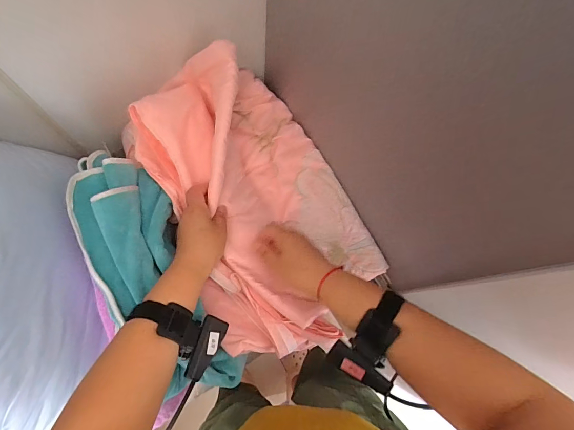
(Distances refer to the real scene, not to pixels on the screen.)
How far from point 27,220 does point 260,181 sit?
1.154 feet

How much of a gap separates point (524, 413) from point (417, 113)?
39.2 centimetres

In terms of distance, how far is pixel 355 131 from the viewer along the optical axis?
0.60 m

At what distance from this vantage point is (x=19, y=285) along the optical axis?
0.35 m

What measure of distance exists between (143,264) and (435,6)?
51.7cm

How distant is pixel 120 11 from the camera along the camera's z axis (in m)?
0.46

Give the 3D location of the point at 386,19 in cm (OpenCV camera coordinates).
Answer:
(14.7, -29.5, 52.3)

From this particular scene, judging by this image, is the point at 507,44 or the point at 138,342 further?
the point at 507,44

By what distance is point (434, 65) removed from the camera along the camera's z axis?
49.8cm

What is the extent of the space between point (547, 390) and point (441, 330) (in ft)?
0.28

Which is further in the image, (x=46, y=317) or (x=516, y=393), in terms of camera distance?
(x=46, y=317)

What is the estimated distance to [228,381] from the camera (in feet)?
1.34

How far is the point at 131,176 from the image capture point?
0.44m

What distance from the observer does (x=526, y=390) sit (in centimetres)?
30.3

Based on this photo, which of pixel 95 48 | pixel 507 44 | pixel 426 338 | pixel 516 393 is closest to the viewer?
pixel 516 393

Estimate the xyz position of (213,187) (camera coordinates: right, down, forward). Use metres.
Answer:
(-0.105, -0.039, 0.468)

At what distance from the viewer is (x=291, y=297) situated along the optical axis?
0.48 metres

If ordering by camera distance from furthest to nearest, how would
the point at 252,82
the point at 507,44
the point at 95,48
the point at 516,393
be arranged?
the point at 252,82
the point at 95,48
the point at 507,44
the point at 516,393

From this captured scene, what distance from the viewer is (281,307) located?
1.481 ft

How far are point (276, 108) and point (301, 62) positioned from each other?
9.2 centimetres

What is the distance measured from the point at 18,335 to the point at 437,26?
2.111ft

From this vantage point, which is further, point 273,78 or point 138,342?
point 273,78

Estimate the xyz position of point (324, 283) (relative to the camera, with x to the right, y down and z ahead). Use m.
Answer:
(0.043, 0.080, 0.400)
